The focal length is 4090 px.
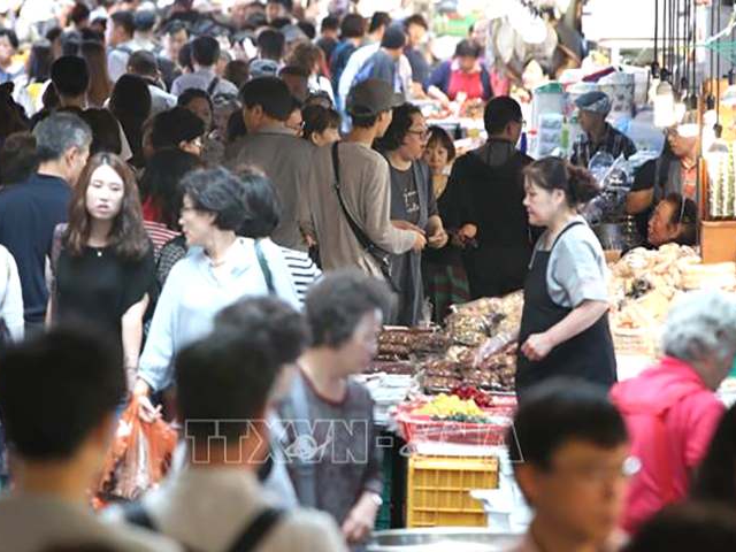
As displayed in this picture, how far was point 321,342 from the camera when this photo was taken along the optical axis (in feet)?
36.1

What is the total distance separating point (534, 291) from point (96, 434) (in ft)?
25.5

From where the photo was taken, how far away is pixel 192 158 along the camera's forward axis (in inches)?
707

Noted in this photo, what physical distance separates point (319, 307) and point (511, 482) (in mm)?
3537

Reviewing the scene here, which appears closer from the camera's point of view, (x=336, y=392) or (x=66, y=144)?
(x=336, y=392)

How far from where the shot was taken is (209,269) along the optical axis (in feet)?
47.1

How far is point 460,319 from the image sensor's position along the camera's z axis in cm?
1941

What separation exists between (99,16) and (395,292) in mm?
24760

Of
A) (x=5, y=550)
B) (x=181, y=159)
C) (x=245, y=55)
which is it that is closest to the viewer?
(x=5, y=550)

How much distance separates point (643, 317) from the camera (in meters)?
19.2

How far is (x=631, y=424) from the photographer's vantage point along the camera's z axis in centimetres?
1079

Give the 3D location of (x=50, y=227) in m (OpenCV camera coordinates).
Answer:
(-1.29, -0.20, 16.55)

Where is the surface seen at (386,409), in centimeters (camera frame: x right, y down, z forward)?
(8, 55, 1680)

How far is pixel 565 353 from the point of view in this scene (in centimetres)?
1513

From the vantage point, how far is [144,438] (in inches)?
555

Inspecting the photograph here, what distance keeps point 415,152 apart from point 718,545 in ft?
53.5

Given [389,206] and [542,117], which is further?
[542,117]

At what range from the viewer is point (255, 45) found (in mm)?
40923

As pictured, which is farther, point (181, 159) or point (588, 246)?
point (181, 159)

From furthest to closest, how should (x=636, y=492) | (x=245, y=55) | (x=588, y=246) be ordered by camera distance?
(x=245, y=55) → (x=588, y=246) → (x=636, y=492)

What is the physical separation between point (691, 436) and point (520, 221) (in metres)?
12.2

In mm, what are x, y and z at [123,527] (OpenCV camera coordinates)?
(-440, 452, 7348)

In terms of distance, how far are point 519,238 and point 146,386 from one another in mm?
8756
